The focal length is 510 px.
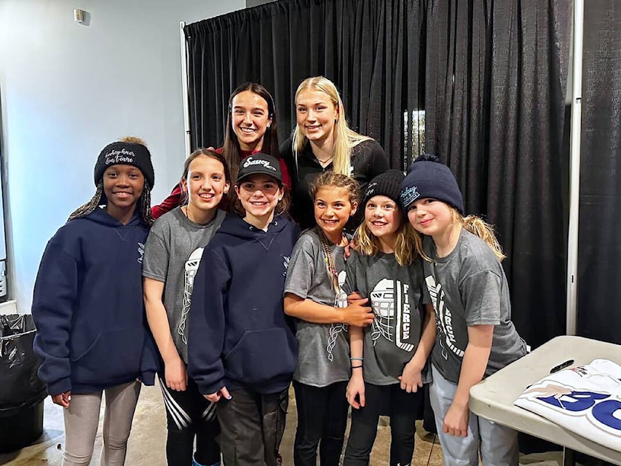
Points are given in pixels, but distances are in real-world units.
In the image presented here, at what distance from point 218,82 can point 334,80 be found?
75cm

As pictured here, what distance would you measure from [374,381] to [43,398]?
155 cm

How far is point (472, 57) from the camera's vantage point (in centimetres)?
210

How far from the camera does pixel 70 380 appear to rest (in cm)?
148

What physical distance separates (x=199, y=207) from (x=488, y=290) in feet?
2.82

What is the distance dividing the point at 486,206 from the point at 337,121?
2.64 ft

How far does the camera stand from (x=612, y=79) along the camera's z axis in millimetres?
1839

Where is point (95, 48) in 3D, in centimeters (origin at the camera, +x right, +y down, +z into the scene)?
(-139, -120, 334)

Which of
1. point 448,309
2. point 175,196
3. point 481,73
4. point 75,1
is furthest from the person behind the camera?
point 75,1

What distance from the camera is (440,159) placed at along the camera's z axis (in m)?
2.21

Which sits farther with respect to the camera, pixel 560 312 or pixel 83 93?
pixel 83 93

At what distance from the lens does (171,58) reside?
3.09 meters

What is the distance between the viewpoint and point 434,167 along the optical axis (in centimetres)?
139

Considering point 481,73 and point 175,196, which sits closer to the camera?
point 175,196

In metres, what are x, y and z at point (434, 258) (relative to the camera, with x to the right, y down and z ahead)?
(0.35, 0.07, 1.44)

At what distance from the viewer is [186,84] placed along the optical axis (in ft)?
9.83

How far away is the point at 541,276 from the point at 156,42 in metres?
2.52

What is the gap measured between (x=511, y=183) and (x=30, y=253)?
11.0 ft

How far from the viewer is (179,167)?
3160 mm

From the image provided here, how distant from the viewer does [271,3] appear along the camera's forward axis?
267cm

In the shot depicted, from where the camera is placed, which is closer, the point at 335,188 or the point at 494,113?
the point at 335,188

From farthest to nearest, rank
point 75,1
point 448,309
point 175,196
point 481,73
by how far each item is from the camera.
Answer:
point 75,1 → point 481,73 → point 175,196 → point 448,309

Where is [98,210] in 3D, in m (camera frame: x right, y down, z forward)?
(-0.65, -0.07, 1.57)
